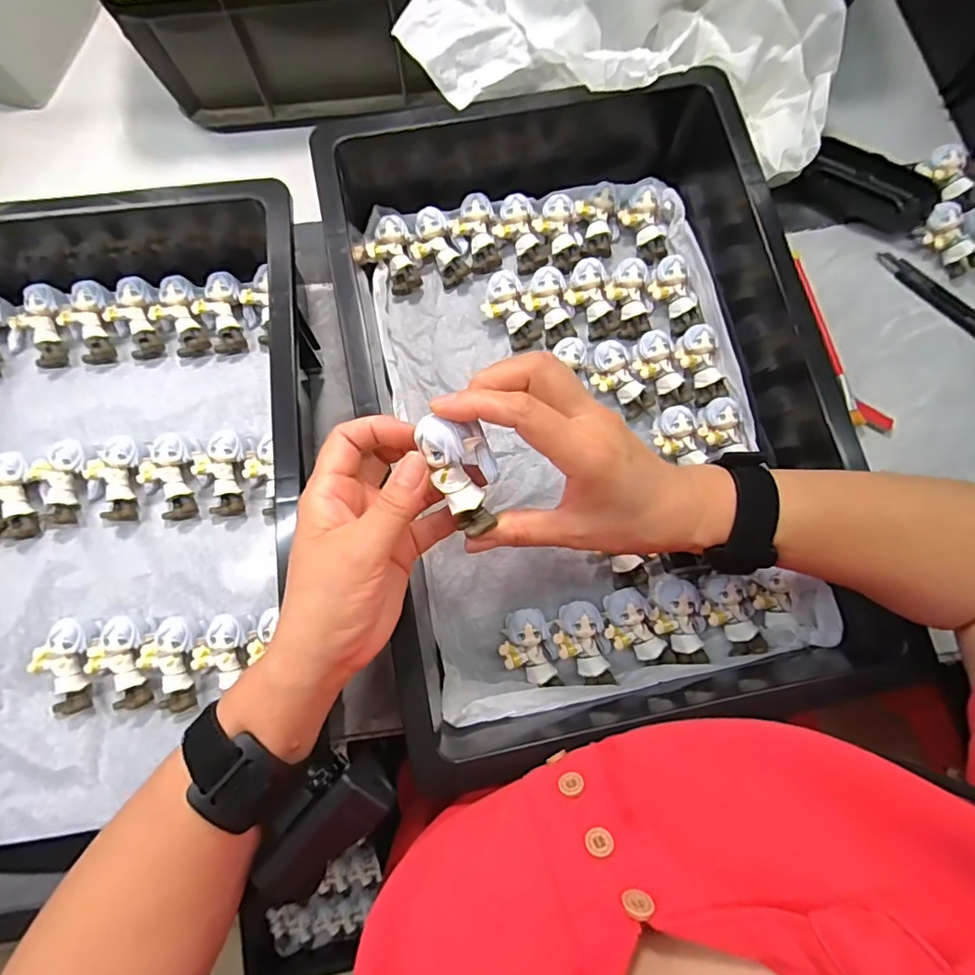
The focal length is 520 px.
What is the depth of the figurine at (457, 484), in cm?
26.3
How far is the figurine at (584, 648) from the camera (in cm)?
37.5
